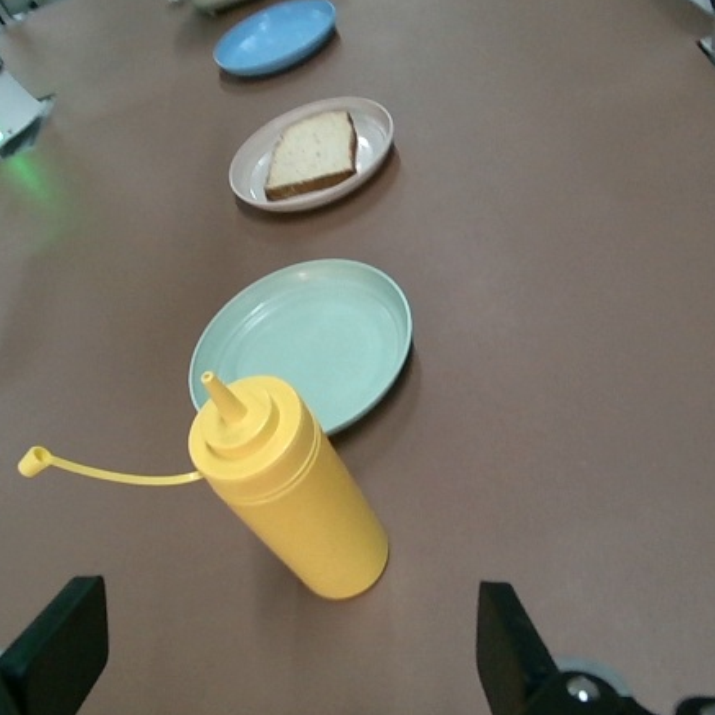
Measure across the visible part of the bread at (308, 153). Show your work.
True size ≈ 10.2 cm
Opposite edges: (271, 163), (355, 142)
Apparent size = √((355 - 271)² + (163 - 142)²) = 87 px
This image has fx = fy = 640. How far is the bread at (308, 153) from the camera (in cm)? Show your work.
Distance = focal length · true size / apparent size = 640 · 10.2 / 87 = 75.0 cm
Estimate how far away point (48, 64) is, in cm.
128.2
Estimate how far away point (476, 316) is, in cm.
52.5
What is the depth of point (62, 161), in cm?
96.4
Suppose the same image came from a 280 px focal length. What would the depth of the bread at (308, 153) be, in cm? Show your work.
Distance = focal length · true size / apparent size = 280 · 10.2 / 87 = 32.8 cm
